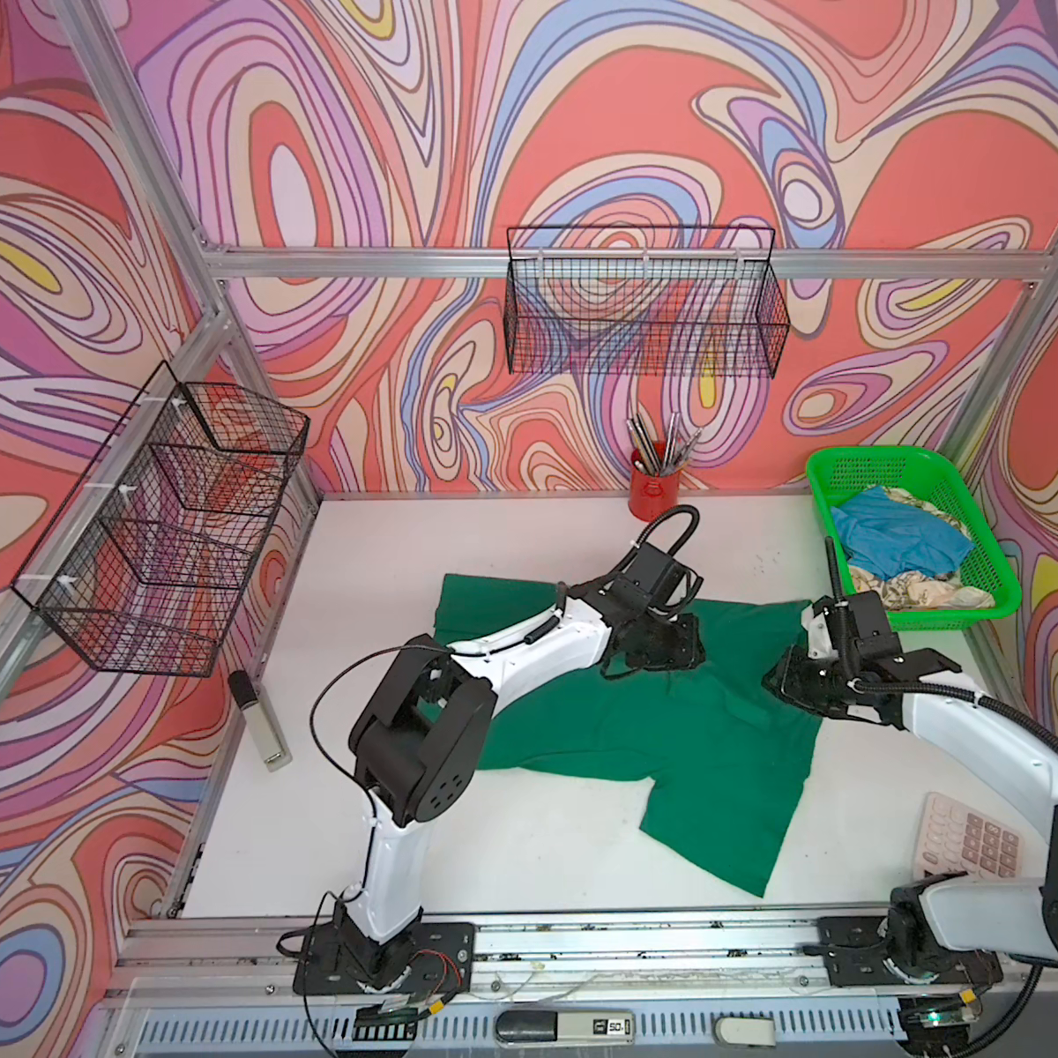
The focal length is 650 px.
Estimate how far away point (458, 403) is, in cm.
113.1
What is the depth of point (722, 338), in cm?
105.7
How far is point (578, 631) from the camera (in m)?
0.632
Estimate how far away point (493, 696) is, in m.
0.509
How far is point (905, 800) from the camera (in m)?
0.864
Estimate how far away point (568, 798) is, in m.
0.882
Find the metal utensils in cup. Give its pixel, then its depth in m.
(657, 458), 1.176 m
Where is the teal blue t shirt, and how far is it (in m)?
(882, 534), 1.110 m
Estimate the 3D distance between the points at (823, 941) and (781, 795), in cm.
17.2
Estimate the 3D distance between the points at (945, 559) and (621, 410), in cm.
60.7
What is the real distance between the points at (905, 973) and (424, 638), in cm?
65.6
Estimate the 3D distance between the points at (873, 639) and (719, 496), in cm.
61.1
